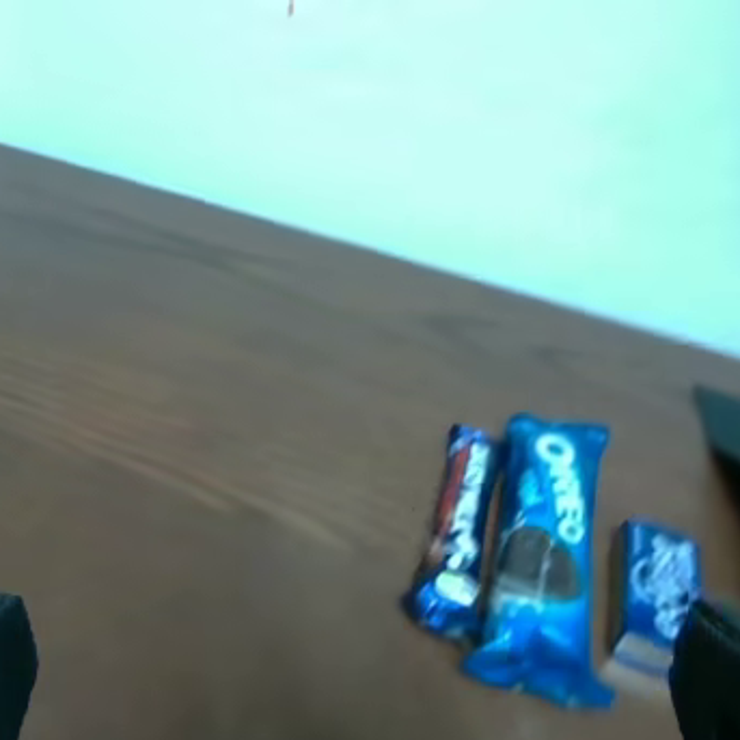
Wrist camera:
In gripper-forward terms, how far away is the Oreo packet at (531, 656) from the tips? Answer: 13.3 cm.
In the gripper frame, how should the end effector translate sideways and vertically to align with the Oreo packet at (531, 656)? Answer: Right by 7.4 cm; down by 14.7 cm.
